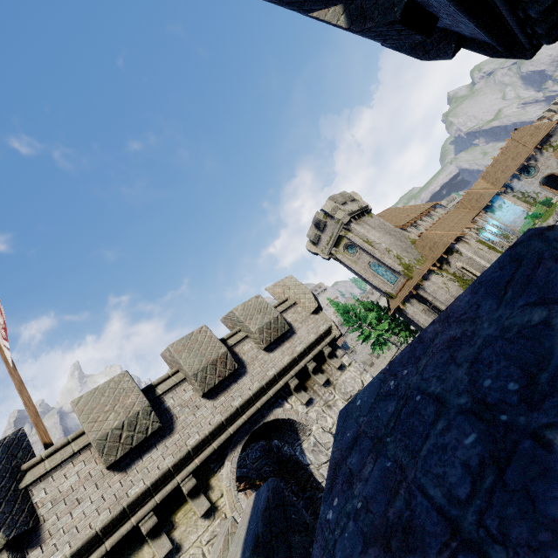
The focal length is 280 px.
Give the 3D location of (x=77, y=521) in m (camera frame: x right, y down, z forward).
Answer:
(-4.15, 5.00, 5.74)

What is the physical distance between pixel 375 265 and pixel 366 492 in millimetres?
35615

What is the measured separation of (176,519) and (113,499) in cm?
151

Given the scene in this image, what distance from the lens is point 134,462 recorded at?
21.8 ft

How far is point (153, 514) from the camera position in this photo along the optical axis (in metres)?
6.20

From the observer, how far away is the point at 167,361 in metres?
9.03

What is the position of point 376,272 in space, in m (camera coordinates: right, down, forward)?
(12.18, -0.72, 34.83)

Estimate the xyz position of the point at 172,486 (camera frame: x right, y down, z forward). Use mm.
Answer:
(-2506, 4895, 6567)

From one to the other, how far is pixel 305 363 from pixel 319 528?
889 centimetres

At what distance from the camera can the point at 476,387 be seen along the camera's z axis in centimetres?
68

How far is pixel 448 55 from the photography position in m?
5.88

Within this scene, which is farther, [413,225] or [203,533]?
[413,225]

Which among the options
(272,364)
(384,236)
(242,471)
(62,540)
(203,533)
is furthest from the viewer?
(384,236)

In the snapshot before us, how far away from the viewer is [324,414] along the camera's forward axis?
30.0ft

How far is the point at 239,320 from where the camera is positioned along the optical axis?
391 inches

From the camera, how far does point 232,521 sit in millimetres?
4699

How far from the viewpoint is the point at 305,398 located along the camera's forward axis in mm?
9167

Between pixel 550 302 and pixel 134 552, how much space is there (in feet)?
28.6

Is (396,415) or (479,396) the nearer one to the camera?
(479,396)

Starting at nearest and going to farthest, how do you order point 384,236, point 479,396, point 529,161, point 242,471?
point 479,396 < point 242,471 < point 384,236 < point 529,161

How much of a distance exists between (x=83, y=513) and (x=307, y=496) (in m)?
11.7

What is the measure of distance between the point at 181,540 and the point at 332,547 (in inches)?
298

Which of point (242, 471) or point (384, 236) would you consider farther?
point (384, 236)
